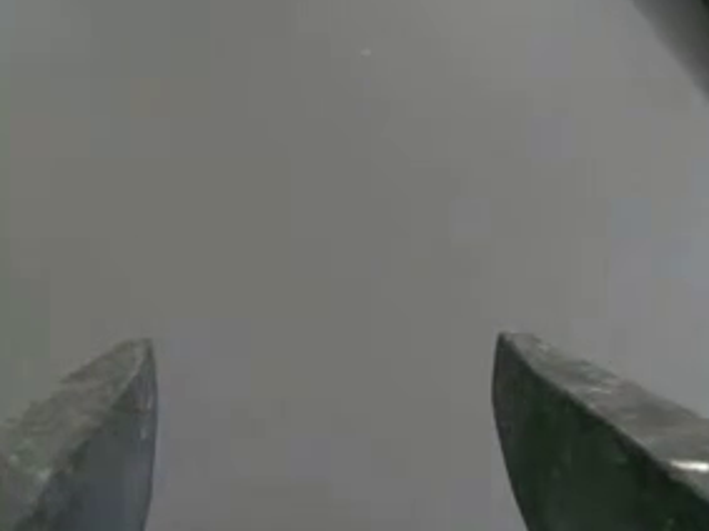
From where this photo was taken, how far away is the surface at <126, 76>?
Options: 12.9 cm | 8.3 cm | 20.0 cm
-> 20.0 cm
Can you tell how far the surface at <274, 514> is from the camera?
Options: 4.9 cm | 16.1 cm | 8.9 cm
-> 16.1 cm
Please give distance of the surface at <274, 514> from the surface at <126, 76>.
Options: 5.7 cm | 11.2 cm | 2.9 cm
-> 11.2 cm
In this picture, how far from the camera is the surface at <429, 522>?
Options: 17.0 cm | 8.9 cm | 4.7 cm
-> 17.0 cm
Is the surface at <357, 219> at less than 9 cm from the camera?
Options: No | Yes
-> No
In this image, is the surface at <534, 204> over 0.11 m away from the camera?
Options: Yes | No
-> Yes
